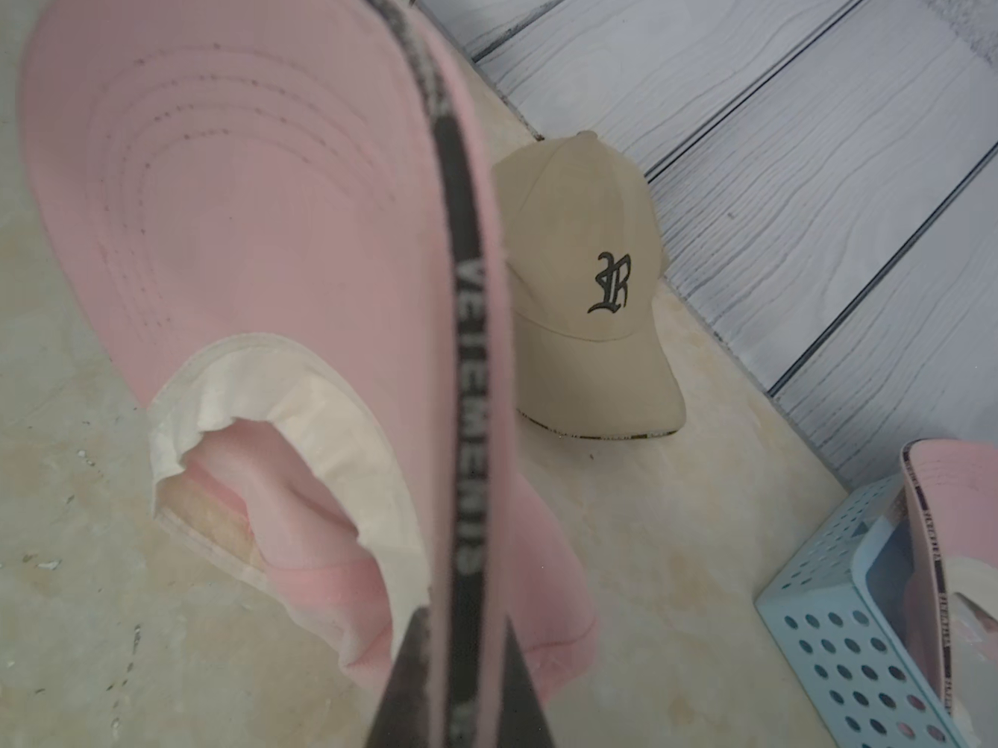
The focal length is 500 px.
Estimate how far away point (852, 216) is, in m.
0.392
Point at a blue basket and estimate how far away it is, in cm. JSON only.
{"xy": [829, 606], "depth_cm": 30.2}
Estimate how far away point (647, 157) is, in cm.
47.6
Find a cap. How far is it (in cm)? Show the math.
Location: (580, 221)
Edges: (566, 138), (605, 438)
Apparent size = √((605 - 566)² + (438 - 138)²) = 303 px
Actual size ≈ 19.6 cm
Distance from the camera = focal length × actual size / apparent size = 500 × 19.6 / 303 = 32.3 cm
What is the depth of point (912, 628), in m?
0.288
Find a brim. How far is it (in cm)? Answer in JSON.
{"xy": [595, 388], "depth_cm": 34.6}
